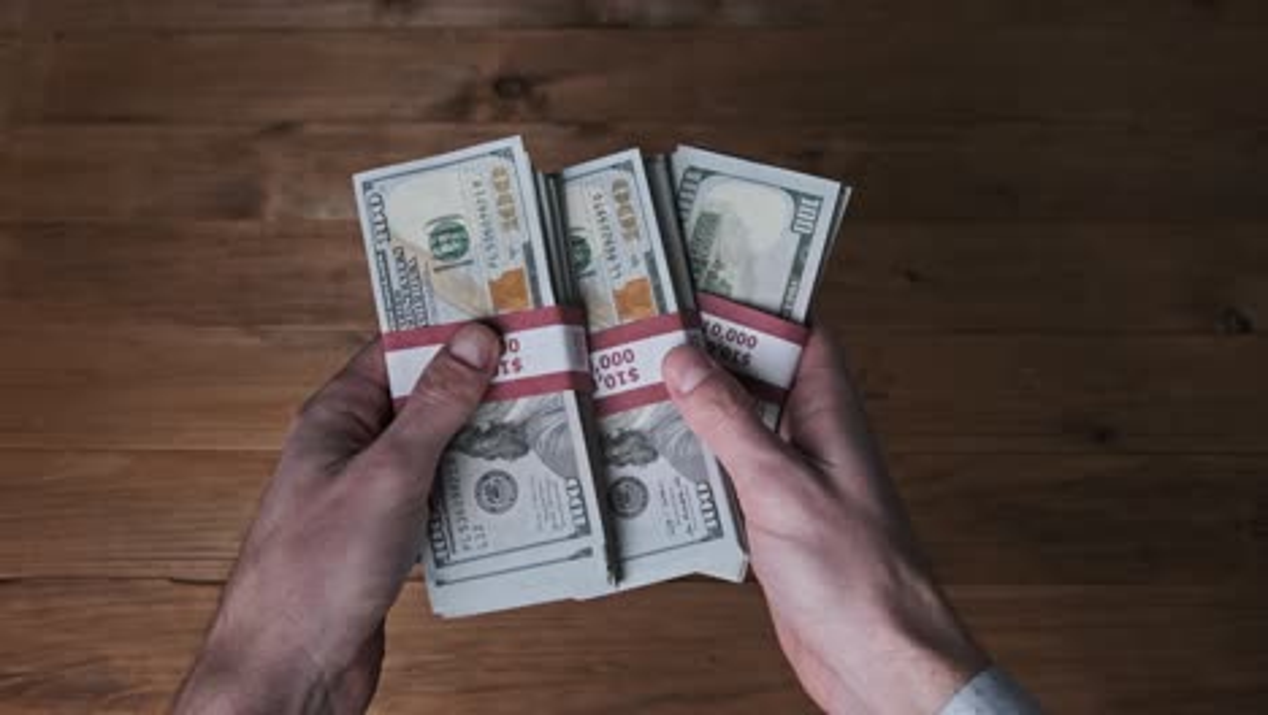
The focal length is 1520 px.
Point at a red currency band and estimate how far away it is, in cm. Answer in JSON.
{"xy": [486, 320], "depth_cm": 51.6}
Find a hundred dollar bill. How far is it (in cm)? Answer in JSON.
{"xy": [505, 442], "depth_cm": 51.7}
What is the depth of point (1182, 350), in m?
0.65
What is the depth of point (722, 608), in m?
0.61
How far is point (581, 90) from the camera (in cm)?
69.5
